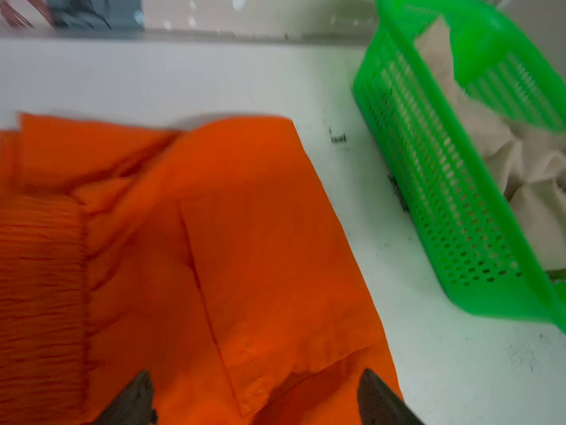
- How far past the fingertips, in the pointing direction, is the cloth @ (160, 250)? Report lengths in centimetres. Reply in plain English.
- Counting only the direction the gripper points, the cloth @ (160, 250) is ahead of the jaw tips by 9.9 cm.
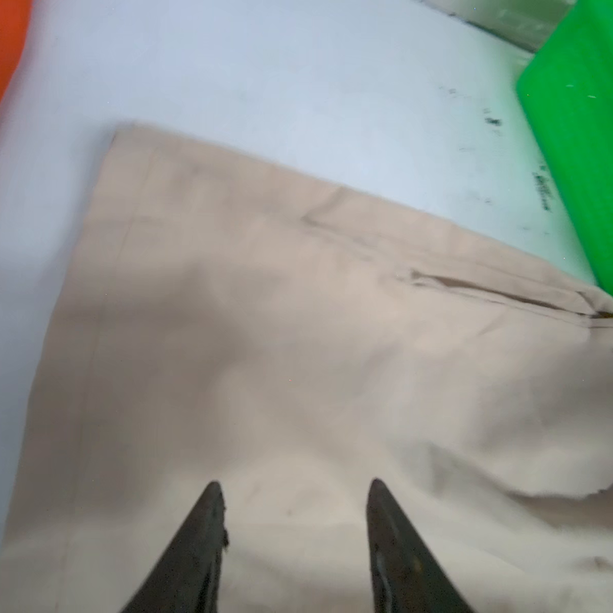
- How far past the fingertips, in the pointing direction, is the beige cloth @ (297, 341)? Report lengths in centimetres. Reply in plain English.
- Counting only the direction the gripper points, the beige cloth @ (297, 341) is ahead of the jaw tips by 10.5 cm.
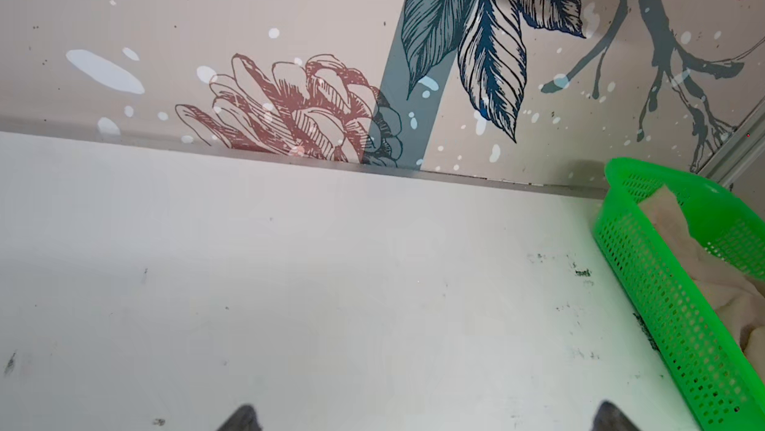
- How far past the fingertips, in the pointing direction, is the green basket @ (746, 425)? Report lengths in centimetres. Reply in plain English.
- Counting only the direction the gripper points, the green basket @ (746, 425) is ahead of the jaw tips by 17.5 cm.
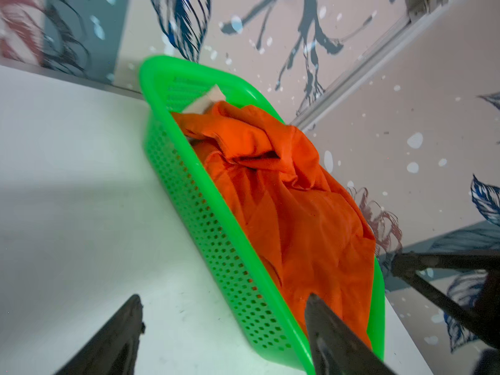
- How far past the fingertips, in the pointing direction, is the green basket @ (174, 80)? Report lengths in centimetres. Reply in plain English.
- Counting only the direction the gripper points, the green basket @ (174, 80) is ahead of the jaw tips by 22.9 cm.
